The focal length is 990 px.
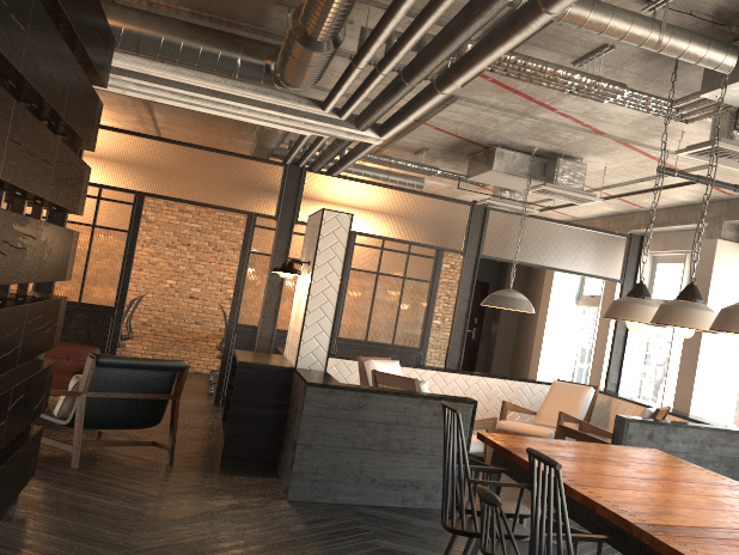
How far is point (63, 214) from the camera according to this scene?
1142 cm

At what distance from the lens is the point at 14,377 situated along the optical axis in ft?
19.2

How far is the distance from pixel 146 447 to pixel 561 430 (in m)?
3.27

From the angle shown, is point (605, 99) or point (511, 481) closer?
point (605, 99)

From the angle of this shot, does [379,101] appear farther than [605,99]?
Yes

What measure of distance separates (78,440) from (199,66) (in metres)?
2.72

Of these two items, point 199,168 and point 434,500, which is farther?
point 199,168

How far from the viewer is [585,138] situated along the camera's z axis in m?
8.55

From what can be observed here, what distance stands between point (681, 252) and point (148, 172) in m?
5.78

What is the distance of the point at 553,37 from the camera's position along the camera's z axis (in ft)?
19.0

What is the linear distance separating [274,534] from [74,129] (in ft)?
8.08

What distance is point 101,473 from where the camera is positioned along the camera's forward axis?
7919mm

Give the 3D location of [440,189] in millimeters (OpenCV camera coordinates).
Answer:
(956, -1233, 14612)

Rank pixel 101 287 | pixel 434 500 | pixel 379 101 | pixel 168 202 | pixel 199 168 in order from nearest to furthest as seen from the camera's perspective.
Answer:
pixel 379 101 → pixel 434 500 → pixel 199 168 → pixel 101 287 → pixel 168 202

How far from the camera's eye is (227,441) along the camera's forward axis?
861cm

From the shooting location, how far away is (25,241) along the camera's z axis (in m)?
5.07

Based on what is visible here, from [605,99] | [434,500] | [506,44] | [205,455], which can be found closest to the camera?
[506,44]

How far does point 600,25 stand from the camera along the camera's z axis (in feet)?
14.9

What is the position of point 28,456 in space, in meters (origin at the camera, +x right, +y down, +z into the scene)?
(-1.73, 0.99, 6.46)

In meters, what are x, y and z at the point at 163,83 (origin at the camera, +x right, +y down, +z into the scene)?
(-1.31, -1.33, 7.96)

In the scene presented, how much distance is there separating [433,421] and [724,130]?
305cm

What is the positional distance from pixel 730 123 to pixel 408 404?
3.12m

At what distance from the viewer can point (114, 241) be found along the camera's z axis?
41.1 feet
